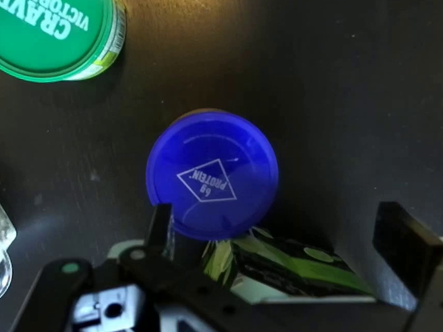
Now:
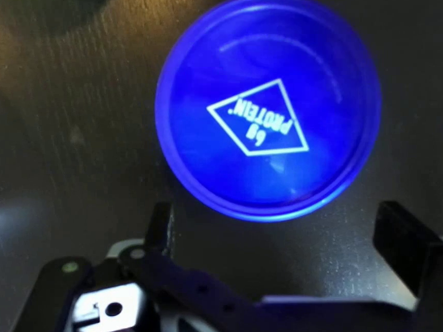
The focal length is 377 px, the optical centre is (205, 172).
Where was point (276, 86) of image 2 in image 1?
[217, 162]
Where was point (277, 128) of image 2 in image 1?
[217, 186]
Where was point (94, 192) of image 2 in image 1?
[106, 213]
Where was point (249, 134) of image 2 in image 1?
[201, 190]
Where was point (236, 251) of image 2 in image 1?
[203, 253]
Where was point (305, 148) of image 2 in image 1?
[235, 198]
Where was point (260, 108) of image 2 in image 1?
[207, 175]
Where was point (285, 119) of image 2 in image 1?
[222, 181]
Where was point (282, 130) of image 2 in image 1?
[221, 188]
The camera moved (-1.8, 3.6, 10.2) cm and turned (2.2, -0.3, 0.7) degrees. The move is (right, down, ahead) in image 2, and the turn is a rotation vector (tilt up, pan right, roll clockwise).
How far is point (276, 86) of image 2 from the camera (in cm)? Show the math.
Same point in image 1: (217, 162)
Lens distortion: small
Without the rotation = (217, 162) rotated by (-2.2, 0.3, -0.7) degrees = (219, 176)
Disparity in y = 176 − 86 = 90 px
Pixels from centre = 176 − 172 = 4 px
Depth = (focal length × move down − pixels from centre × move ahead) ÷ disparity = (377 × 3.6 − 4 × 10.2) ÷ 90 = (1357.2 − 40.8) ÷ 90 = 1316.4 ÷ 90 = 14.6 cm
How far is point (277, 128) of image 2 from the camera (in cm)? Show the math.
Same point in image 1: (217, 186)
Lens distortion: small
Without the rotation = (217, 186) rotated by (-2.2, 0.3, -0.7) degrees = (219, 200)
Disparity in y = 200 − 128 = 72 px
Pixels from centre = 200 − 172 = 28 px
Depth = (focal length × move down − pixels from centre × move ahead) ÷ disparity = (377 × 3.6 − 28 × 10.2) ÷ 72 = (1357.2 − 285.6) ÷ 72 = 1071.6 ÷ 72 = 14.9 cm
